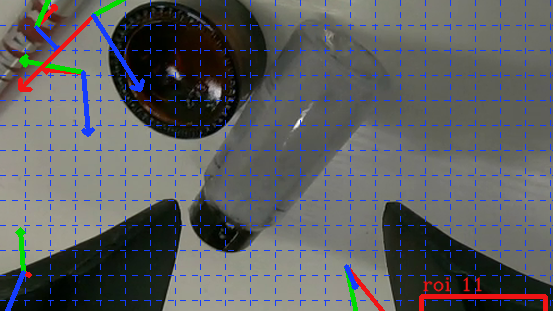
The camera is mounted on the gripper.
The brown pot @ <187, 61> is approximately 0.052 m in width.
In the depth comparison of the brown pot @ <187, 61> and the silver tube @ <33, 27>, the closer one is the brown pot.
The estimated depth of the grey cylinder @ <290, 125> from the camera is 0.140 m.
